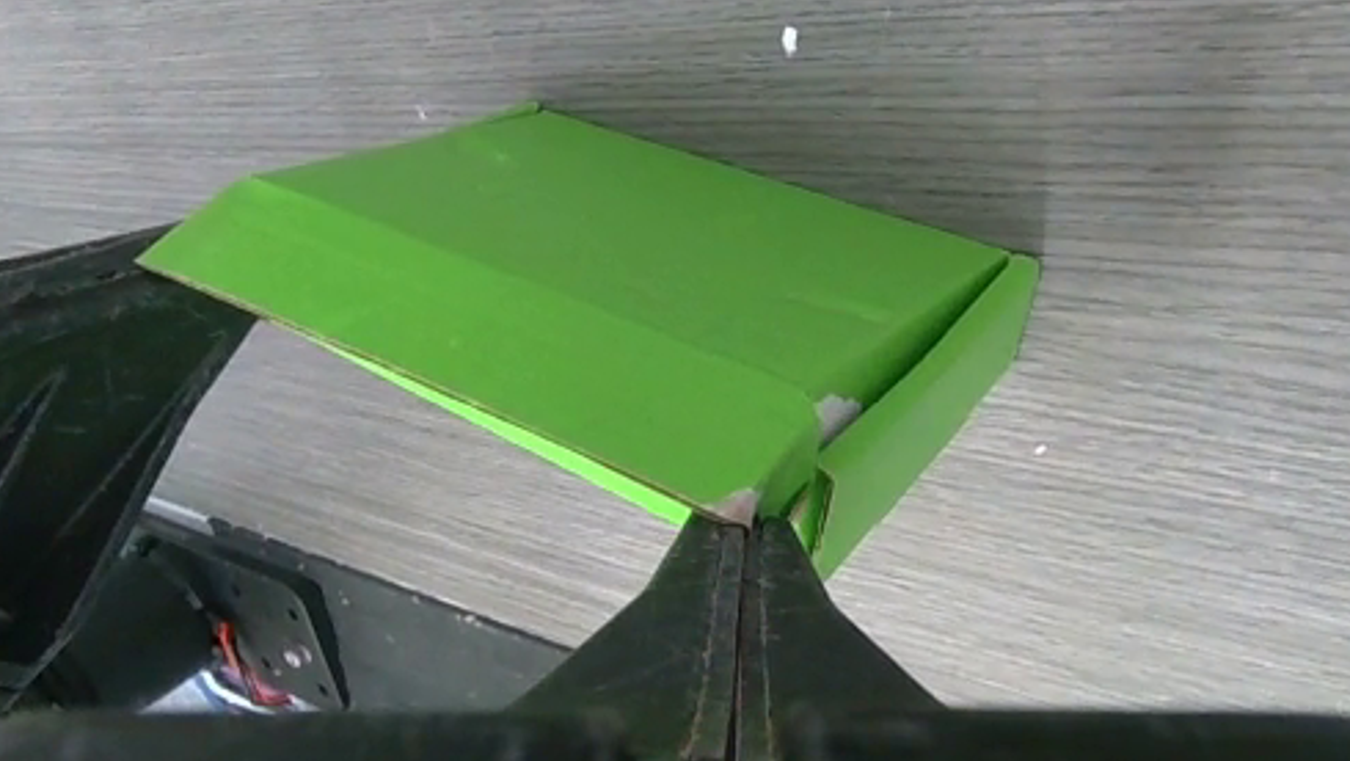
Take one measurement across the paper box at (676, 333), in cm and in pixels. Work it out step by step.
Physical size ≈ 13.2 cm
Edges: (234, 188), (956, 425)
Size in pixels = √((956 - 234)² + (425 - 188)²) = 760 px
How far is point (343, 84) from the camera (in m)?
0.29
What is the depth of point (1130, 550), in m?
0.22
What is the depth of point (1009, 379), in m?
0.22
